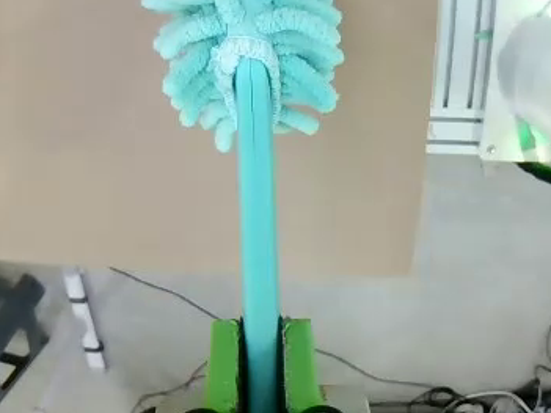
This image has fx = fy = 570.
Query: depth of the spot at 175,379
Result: About 1985 mm from the camera.
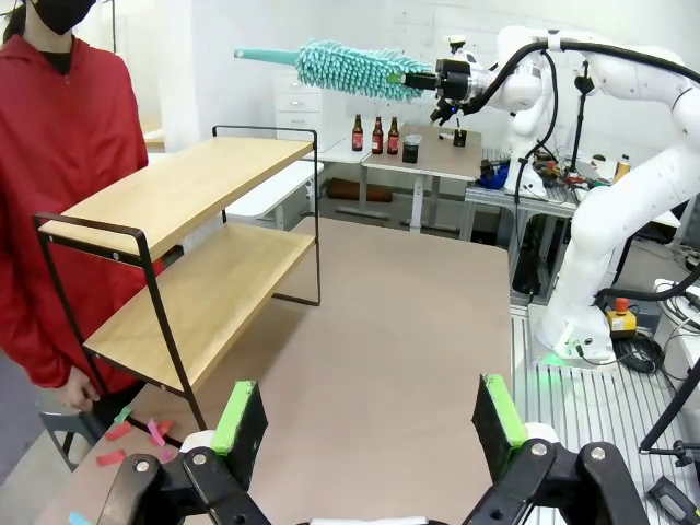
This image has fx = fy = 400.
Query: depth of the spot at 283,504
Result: About 451 mm from the camera.
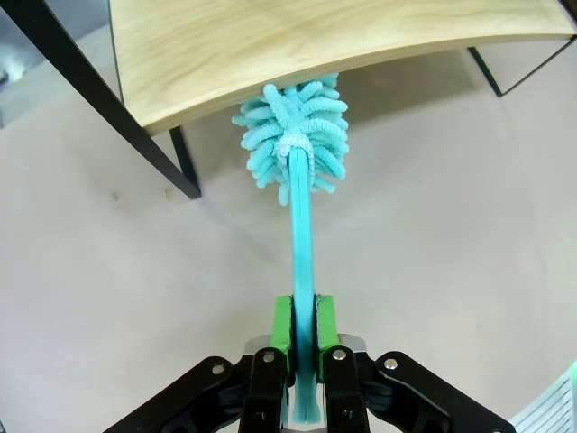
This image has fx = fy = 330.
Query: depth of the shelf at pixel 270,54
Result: About 161 mm from the camera.
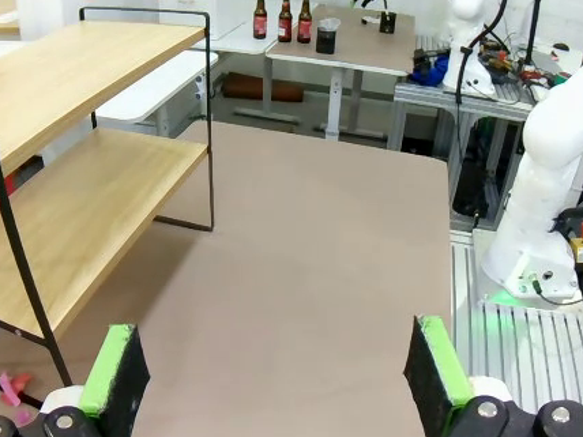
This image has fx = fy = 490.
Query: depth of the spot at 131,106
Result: About 1225 mm from the camera.
